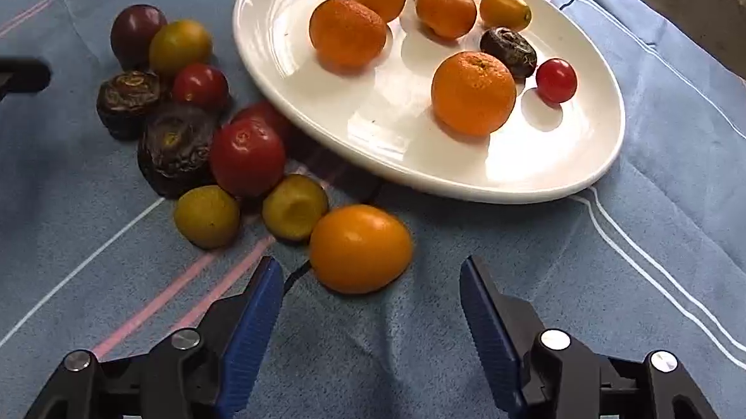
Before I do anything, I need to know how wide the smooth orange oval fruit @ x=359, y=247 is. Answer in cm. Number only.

3.9

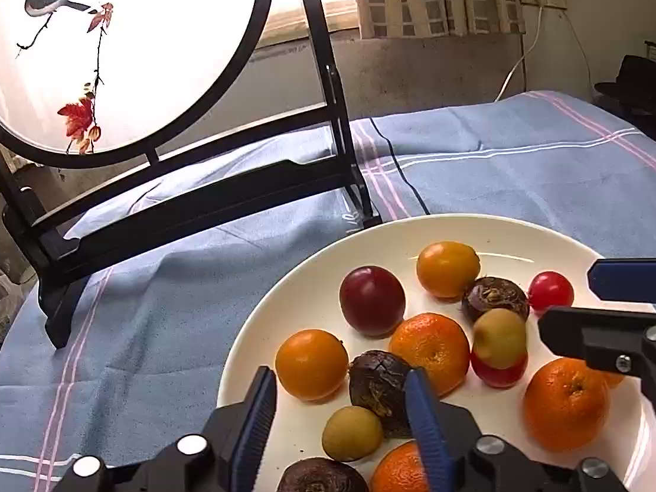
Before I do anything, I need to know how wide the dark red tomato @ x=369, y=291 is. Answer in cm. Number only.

3.9

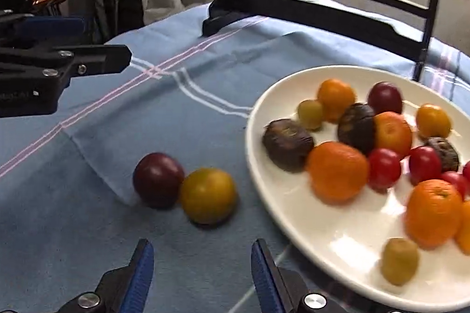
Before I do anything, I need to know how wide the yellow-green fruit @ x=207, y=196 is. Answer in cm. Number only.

3.9

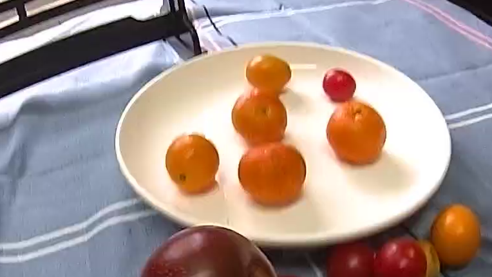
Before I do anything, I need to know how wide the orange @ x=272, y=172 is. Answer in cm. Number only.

4.4

